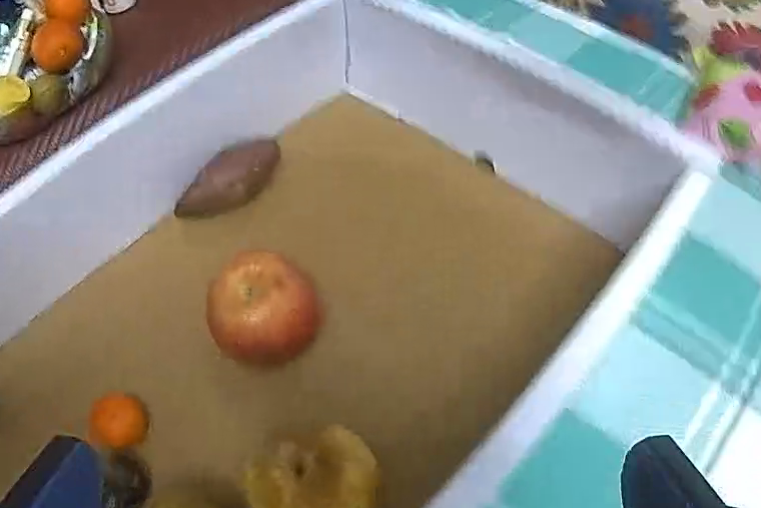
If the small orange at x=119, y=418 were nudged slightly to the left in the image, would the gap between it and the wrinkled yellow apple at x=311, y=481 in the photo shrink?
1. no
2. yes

1. no

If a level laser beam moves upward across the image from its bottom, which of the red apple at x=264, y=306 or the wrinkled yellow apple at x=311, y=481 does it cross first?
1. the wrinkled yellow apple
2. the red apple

1. the wrinkled yellow apple

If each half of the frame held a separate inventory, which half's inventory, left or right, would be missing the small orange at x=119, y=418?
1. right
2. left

1. right

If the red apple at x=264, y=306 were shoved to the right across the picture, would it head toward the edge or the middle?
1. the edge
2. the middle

2. the middle

